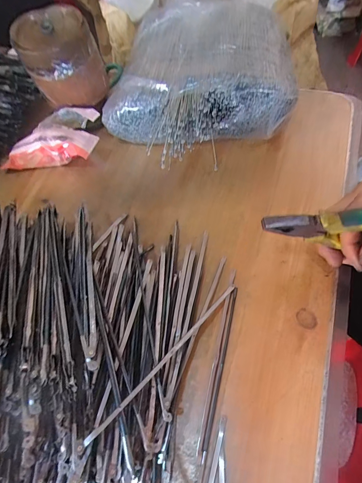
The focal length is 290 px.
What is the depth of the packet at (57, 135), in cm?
36.9
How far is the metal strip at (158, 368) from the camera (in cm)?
24.3
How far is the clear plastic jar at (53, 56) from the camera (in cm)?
34.8
